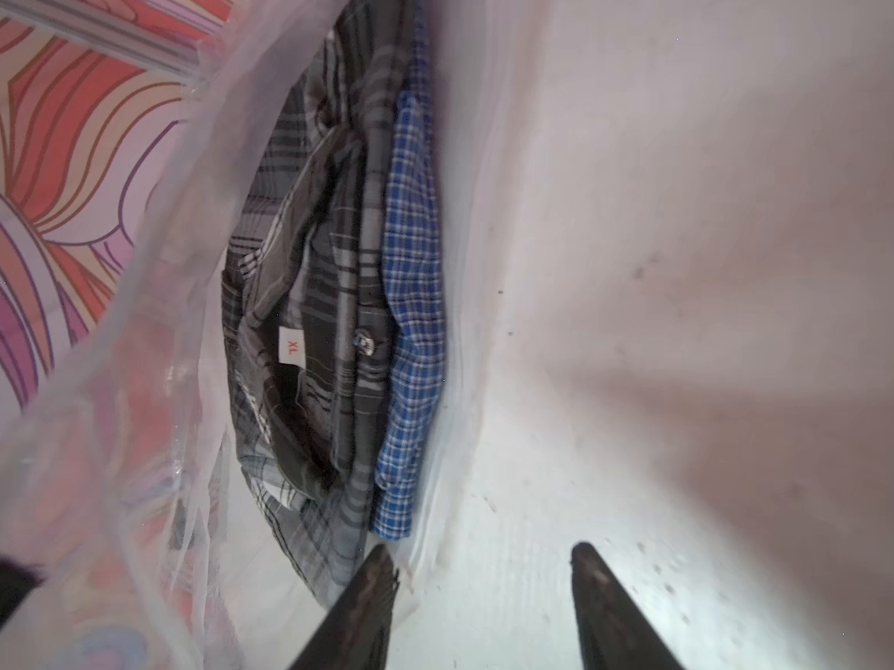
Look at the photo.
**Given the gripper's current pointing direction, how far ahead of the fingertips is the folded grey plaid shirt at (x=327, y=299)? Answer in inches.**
~4.7 inches

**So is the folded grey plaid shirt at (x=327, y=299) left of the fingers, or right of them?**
Left

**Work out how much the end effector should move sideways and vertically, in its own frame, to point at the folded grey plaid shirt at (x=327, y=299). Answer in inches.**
3.2 inches left, then 0.8 inches up

